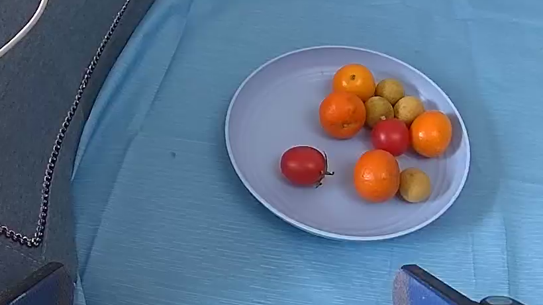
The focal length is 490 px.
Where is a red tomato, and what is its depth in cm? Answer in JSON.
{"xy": [302, 165], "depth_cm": 35.8}
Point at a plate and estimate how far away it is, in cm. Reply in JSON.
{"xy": [273, 112], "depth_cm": 40.9}
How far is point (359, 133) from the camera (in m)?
0.397
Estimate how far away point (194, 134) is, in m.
0.412
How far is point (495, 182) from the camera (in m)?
0.367
